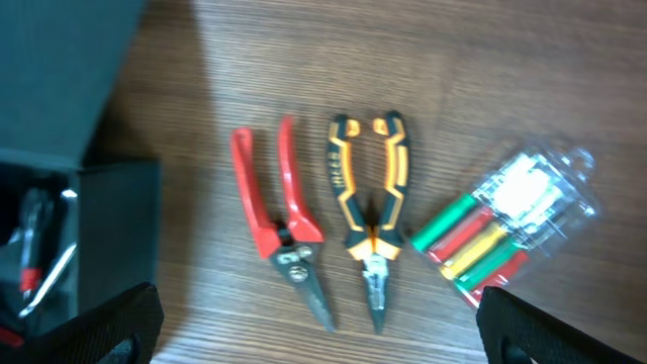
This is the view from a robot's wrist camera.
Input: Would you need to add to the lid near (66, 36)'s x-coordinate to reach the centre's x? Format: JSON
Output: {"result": "yes"}
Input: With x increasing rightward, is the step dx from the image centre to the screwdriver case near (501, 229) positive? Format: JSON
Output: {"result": "yes"}
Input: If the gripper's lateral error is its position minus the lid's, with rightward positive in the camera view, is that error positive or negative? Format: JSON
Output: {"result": "positive"}
